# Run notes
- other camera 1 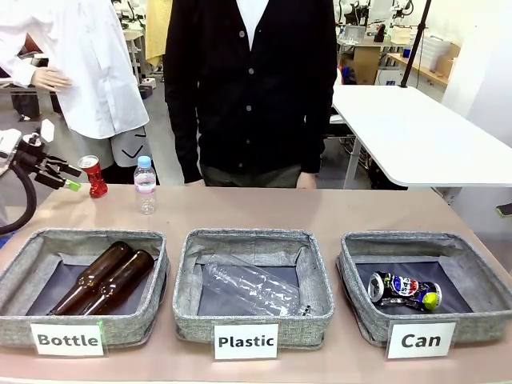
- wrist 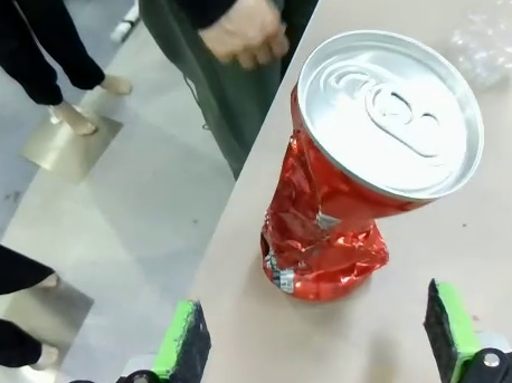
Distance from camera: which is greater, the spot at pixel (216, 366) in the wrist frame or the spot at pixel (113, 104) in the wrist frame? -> The spot at pixel (113, 104) in the wrist frame.
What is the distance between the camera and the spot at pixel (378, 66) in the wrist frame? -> 3.9 inches.
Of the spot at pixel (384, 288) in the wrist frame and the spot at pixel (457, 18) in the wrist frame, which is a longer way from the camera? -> The spot at pixel (457, 18) in the wrist frame.
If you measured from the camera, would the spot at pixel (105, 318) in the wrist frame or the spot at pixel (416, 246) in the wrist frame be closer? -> The spot at pixel (416, 246) in the wrist frame.
